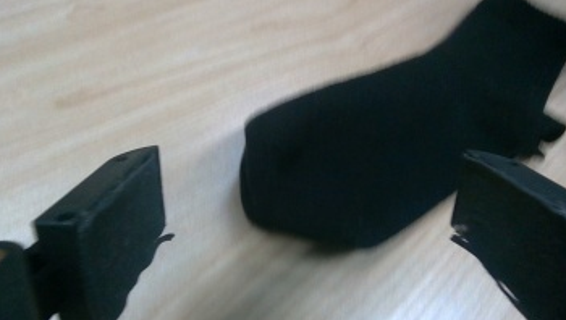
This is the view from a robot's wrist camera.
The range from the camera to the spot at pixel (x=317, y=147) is seventeen centimetres.
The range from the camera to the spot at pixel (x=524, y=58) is twenty-four centimetres.
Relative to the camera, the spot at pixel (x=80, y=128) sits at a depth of sixteen centimetres.
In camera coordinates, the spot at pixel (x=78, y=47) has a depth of eighteen centimetres.
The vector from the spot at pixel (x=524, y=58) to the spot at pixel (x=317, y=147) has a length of eighteen centimetres.
